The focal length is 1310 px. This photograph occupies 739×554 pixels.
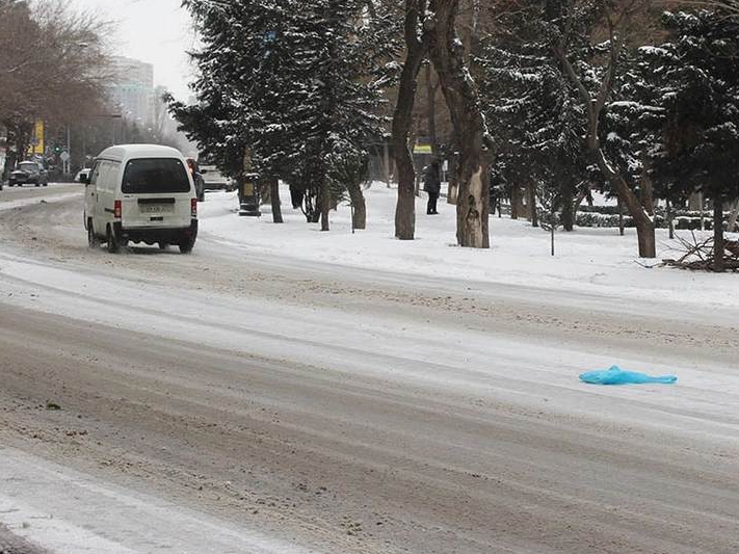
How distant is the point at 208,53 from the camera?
145 feet

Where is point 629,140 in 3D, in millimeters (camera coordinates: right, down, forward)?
(7709, -4040, 38469)

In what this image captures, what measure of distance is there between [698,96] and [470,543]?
16323 mm

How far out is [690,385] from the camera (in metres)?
9.85

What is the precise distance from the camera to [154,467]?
7.00m

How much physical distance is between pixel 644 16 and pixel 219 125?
17780mm

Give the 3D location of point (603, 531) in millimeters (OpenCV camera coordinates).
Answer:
(1047, 1140, 5826)

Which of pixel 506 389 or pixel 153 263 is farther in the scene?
pixel 153 263

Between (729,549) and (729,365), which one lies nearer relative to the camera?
(729,549)

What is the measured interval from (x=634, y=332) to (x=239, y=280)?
7.37 metres

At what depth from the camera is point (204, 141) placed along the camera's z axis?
45749mm

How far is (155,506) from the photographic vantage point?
20.2ft

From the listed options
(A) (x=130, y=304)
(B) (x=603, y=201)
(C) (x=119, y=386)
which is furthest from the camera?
(B) (x=603, y=201)

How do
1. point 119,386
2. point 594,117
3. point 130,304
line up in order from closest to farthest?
point 119,386 < point 130,304 < point 594,117

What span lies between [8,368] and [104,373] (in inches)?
32.1

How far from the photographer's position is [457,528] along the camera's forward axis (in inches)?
231

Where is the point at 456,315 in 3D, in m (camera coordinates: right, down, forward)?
(0.98, 0.43, 14.59)

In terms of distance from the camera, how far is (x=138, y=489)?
6522 mm

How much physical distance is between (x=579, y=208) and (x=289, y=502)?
49.5m

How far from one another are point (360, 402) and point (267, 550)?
355 centimetres

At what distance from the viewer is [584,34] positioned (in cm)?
3616

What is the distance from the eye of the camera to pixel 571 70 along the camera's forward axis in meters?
26.7

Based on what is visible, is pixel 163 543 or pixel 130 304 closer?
pixel 163 543
